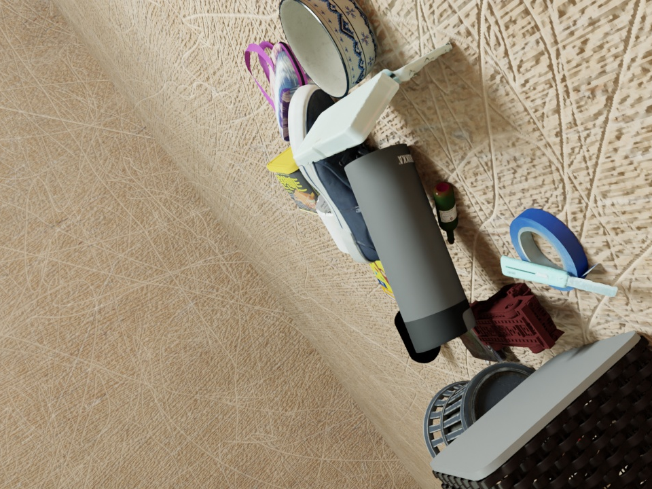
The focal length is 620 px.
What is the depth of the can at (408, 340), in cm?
115.5
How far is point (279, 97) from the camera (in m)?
0.863
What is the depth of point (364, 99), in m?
0.604
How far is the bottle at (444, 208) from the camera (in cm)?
77.3
